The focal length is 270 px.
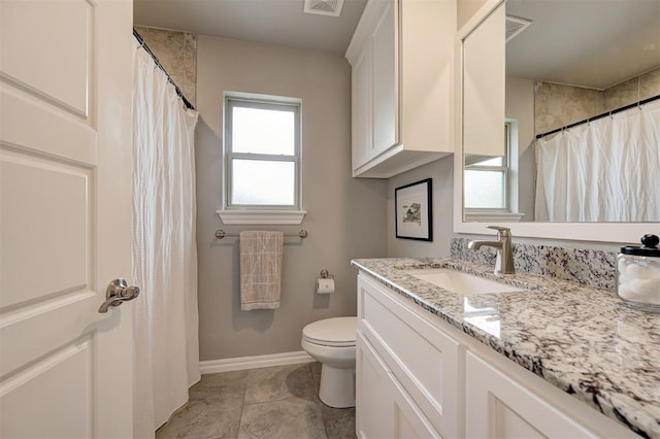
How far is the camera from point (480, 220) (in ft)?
4.24

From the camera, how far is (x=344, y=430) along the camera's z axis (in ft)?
4.66

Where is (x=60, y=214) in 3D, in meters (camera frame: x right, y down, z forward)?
(-0.61, -0.01, 0.61)

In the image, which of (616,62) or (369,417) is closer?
(616,62)

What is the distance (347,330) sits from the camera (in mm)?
1677

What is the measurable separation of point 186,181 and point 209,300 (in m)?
0.87

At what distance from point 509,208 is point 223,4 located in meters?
1.99

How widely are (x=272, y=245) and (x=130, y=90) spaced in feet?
4.28

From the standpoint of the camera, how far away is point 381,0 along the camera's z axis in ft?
4.74

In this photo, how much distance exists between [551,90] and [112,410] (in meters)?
1.71

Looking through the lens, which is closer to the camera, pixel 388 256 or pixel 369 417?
pixel 369 417

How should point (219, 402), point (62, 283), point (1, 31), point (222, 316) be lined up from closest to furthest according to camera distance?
point (1, 31)
point (62, 283)
point (219, 402)
point (222, 316)

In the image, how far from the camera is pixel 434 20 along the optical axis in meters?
1.37

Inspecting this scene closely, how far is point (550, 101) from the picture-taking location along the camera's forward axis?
95 cm

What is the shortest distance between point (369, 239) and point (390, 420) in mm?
1434

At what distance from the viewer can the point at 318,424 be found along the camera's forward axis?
147 centimetres

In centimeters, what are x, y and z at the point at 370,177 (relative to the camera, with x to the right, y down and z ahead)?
(34, -34, 222)

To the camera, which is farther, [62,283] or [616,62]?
[616,62]

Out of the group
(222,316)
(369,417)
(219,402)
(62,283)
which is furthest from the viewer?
(222,316)

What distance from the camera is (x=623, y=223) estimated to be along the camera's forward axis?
0.76m

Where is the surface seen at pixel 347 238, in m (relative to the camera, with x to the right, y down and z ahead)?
(0.14, 0.16, 2.21)

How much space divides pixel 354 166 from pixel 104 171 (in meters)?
1.61

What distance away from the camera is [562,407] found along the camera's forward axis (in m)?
0.38
